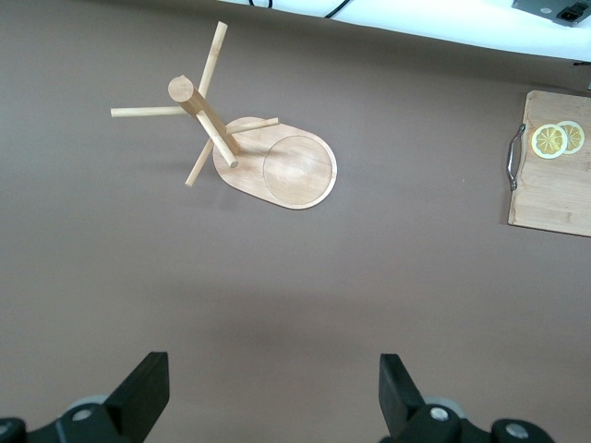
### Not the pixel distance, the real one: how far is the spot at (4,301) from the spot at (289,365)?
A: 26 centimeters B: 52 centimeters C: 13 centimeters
B: 52 centimeters

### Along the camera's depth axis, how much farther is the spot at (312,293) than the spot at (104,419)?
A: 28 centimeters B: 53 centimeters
B: 53 centimeters

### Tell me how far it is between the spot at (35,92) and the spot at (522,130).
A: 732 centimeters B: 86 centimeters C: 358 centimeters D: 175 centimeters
B: 86 centimeters

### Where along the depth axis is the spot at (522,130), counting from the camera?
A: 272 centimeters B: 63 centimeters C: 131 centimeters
B: 63 centimeters

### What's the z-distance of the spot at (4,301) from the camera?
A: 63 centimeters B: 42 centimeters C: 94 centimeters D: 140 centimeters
A: 63 centimeters

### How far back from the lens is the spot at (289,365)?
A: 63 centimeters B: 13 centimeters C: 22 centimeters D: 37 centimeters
A: 63 centimeters

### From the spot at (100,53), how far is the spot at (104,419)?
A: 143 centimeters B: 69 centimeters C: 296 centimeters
B: 69 centimeters

